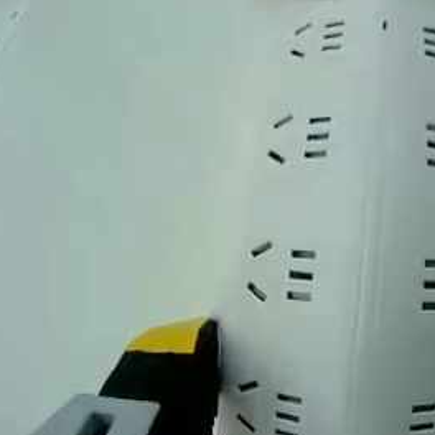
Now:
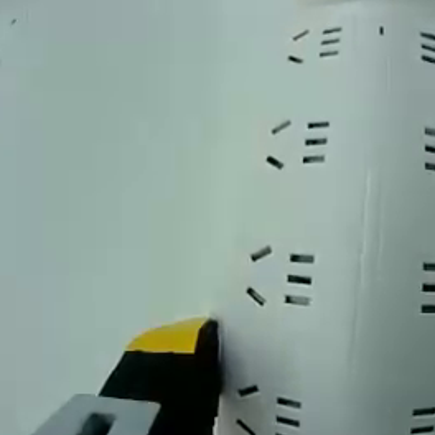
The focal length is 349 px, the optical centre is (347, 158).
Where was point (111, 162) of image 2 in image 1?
[132, 157]
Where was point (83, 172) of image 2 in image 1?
[101, 168]
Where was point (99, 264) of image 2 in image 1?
[123, 267]
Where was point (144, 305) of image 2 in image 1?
[175, 310]
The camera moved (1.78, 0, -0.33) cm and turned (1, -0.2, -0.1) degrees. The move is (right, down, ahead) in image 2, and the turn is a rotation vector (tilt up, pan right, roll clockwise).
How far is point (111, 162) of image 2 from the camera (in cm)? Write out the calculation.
Match in image 1: (132, 157)
Lens distortion: too large to triangulate
Depth: about 14.7 cm
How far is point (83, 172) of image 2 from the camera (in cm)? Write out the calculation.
Match in image 1: (101, 168)
Lens distortion: too large to triangulate
Depth: about 14.5 cm
